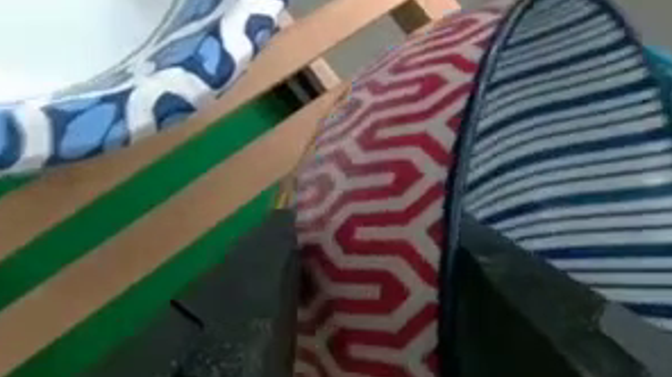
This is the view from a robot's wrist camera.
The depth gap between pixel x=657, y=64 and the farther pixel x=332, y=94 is 9.9 cm.
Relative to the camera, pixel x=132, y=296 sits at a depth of 22.1 cm.
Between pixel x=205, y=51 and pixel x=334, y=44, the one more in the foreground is pixel x=205, y=51.
